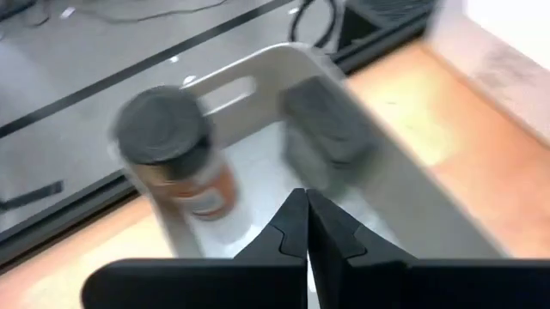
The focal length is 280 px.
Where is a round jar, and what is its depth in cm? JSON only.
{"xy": [173, 157], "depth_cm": 12.2}
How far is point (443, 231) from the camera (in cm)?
14.9
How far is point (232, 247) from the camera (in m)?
0.204
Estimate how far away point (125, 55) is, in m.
1.472
